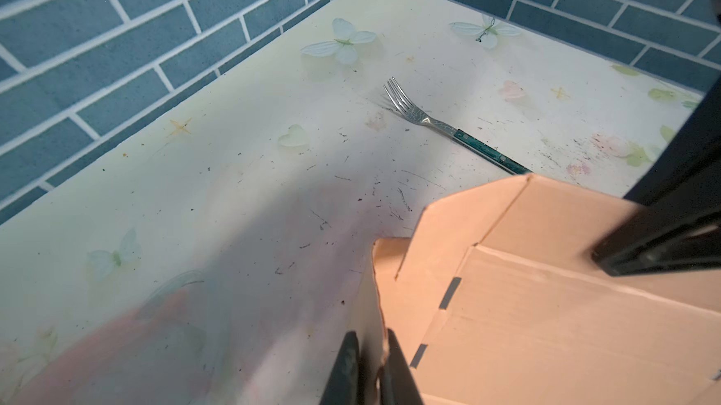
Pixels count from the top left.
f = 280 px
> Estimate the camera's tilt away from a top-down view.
28°
